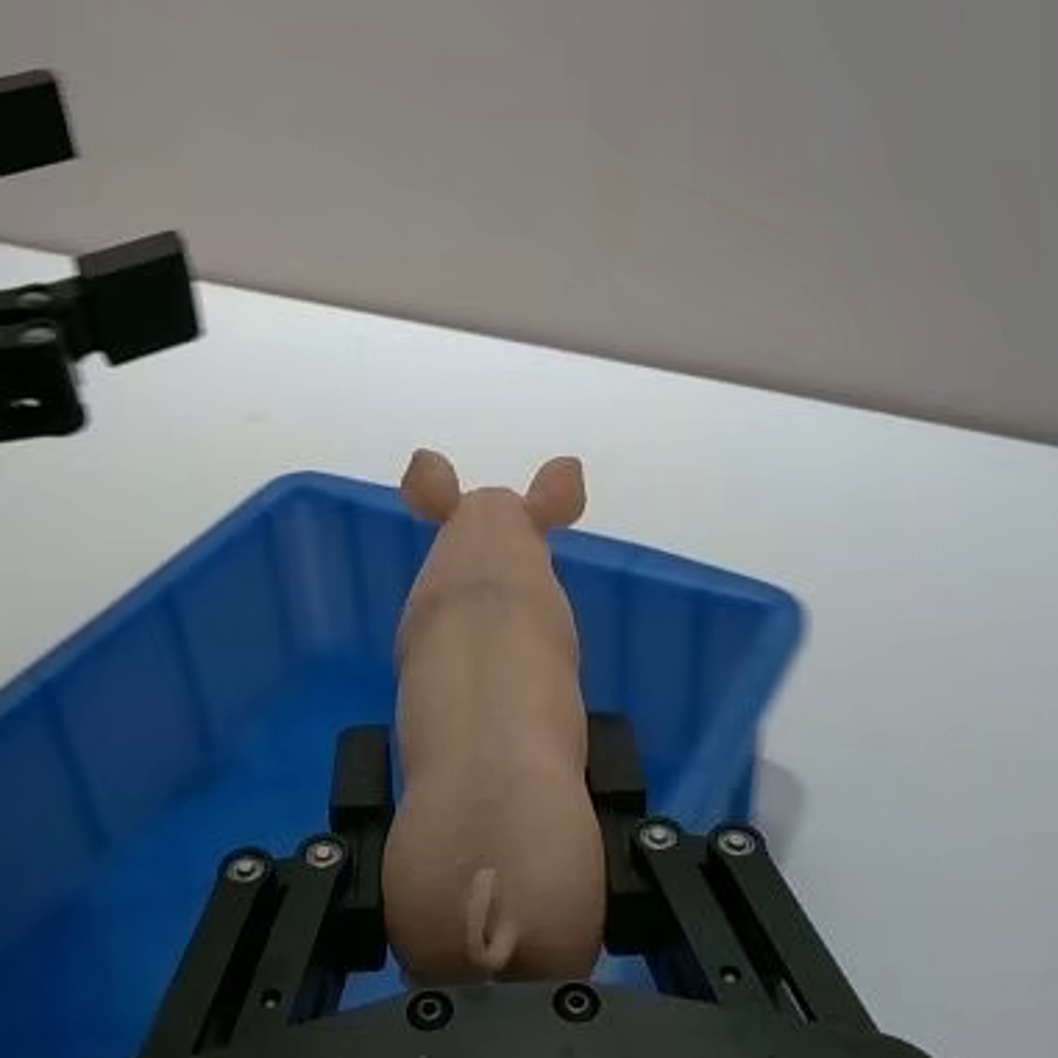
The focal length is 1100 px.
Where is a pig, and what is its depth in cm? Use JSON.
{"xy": [491, 853], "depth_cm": 13.1}
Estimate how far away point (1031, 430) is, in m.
0.497
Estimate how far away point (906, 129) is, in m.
0.468
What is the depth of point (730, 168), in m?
0.519
